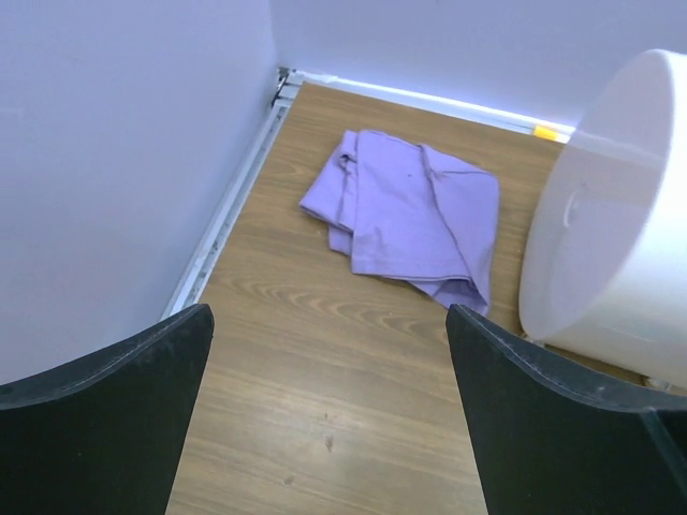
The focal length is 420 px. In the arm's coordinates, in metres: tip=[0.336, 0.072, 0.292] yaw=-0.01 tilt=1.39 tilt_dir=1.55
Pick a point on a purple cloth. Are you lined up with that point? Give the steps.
Purple cloth: at (406, 208)
Spot straight below the gripper: (323, 430)
Offset right in the image ~ 0.085 m
Offset up in the image ~ 0.223 m
Image right, in the arm's axes = (cos(yaw), sin(yaw)) = (cos(-0.01), sin(-0.01)) = (1.000, -0.010)
Image up, in the arm's axes = (-sin(yaw), cos(yaw)) = (0.010, 1.000)
Move = offset right * image right + offset up * image up = 0.085 * (1.000, -0.010) + 0.223 * (0.010, 1.000) = (0.087, 0.222) m
Target = tip + move = (0.336, 0.072) + (0.087, 0.222) = (0.423, 0.294) m
Distance to move = sqrt(0.087**2 + 0.222**2) = 0.238 m
Lined up (within 0.02 m)? 0.238 >= 0.02, so no
